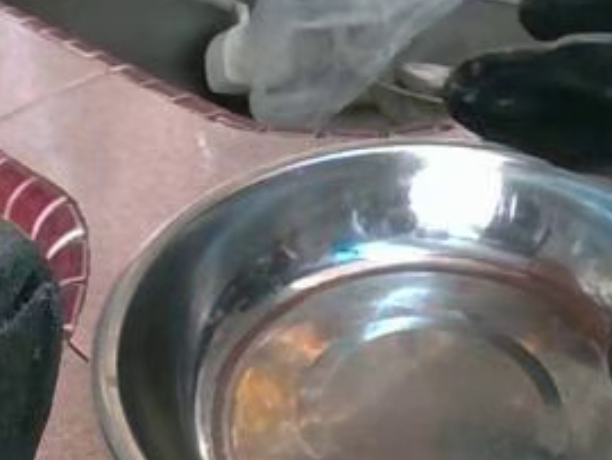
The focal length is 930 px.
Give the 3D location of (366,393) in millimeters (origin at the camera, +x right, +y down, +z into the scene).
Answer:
(14, 39, 220)

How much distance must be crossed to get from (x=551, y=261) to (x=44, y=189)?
0.16m

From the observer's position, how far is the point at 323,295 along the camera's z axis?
0.25m

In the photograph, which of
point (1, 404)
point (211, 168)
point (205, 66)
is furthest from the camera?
point (205, 66)

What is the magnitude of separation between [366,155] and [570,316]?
0.222ft

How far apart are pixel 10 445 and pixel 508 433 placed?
0.15 meters

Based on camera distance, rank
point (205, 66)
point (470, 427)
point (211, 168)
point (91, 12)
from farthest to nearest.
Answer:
point (205, 66) > point (91, 12) > point (211, 168) > point (470, 427)

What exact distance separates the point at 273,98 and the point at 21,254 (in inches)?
19.40

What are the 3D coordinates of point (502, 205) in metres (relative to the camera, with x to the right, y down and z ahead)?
(0.051, -0.007, 0.241)

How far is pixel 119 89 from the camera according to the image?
0.35 metres

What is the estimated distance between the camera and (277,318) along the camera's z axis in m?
0.24

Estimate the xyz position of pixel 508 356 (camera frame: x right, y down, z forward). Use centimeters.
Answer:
(4.9, 3.1, 22.6)

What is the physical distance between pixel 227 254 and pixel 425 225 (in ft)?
0.18

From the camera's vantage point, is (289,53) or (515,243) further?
(289,53)

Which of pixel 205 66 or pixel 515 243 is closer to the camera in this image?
pixel 515 243

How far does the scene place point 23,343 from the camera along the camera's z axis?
0.289ft

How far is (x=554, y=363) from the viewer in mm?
223

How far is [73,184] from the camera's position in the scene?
29.8 cm

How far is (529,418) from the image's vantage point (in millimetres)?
211

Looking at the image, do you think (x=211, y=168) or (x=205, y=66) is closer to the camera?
(x=211, y=168)

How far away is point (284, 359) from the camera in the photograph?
23.0 cm

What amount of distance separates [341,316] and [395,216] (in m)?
0.03

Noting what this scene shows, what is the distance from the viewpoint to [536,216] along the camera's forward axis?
0.782 feet
